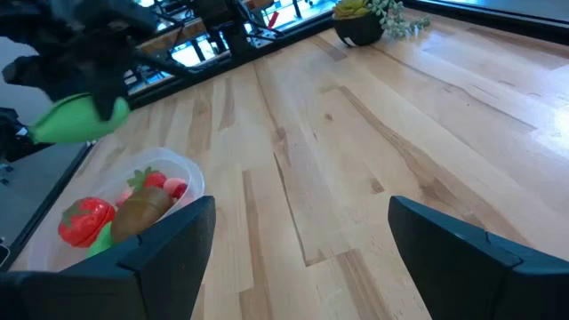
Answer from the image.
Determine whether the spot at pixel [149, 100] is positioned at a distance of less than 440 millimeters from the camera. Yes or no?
no
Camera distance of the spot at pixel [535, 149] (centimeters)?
about 23.7 centimeters
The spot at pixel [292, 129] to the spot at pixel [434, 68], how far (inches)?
about 8.2 inches
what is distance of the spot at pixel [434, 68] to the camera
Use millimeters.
about 385 millimeters
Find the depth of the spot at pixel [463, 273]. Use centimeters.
about 7.2 centimeters
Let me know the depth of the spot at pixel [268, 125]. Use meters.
about 0.416 meters
